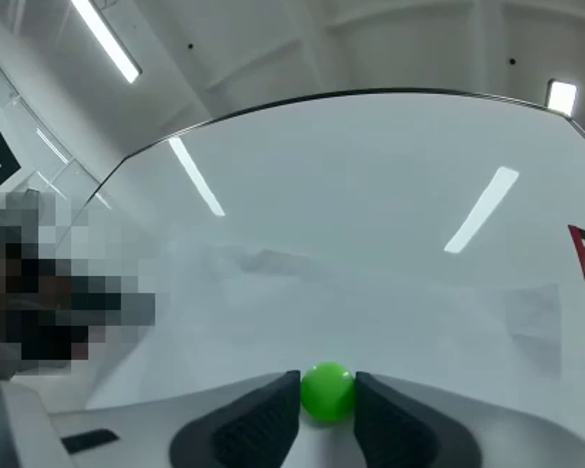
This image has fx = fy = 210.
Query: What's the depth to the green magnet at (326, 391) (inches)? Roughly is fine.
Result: 4 inches
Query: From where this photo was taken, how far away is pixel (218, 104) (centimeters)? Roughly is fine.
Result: 280 centimeters
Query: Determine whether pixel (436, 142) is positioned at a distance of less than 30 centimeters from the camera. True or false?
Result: true
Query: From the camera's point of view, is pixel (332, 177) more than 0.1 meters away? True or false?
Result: true
